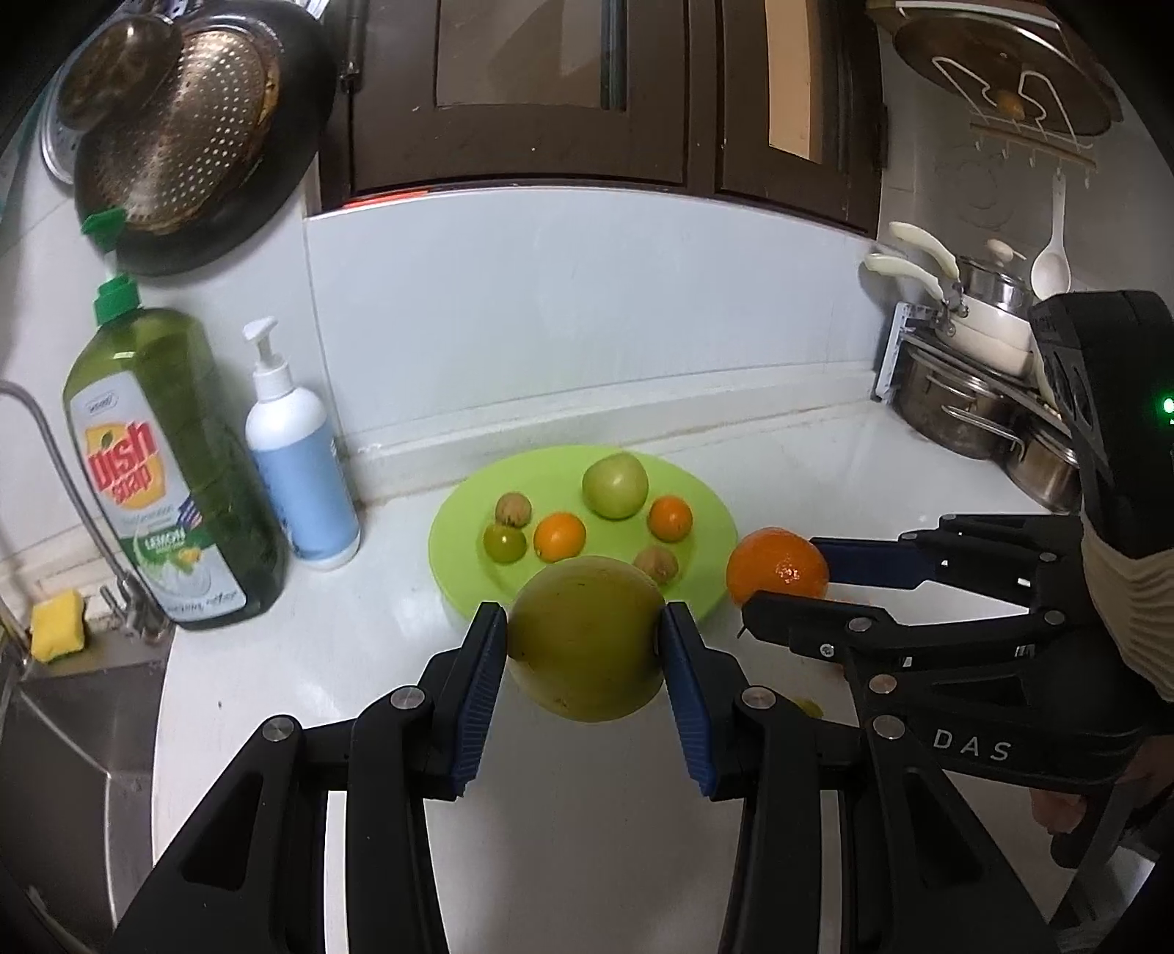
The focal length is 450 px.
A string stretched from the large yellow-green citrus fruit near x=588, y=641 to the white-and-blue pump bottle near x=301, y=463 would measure 24 cm.
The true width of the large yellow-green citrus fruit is 4 cm.
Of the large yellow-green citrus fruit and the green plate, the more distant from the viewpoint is the green plate.
